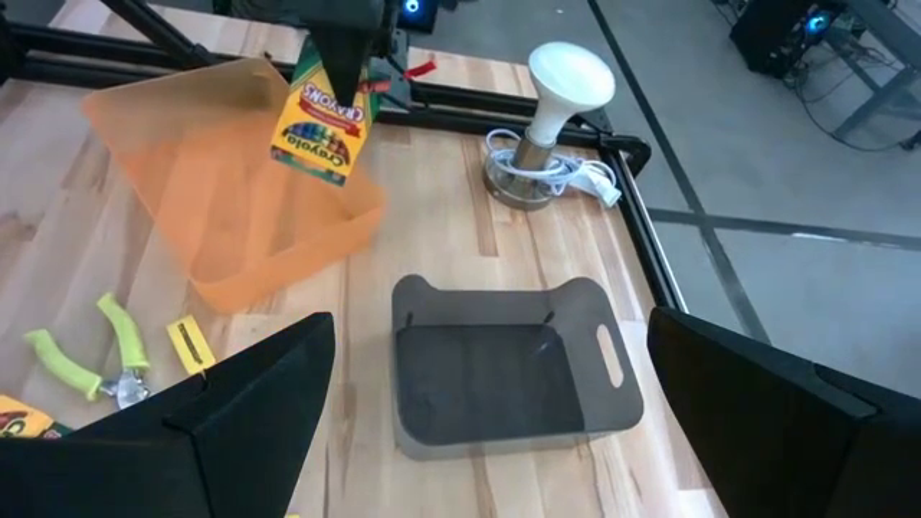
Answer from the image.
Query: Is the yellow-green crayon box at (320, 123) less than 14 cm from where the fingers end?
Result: no
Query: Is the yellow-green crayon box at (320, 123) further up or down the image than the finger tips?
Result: up
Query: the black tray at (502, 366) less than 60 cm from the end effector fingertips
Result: yes
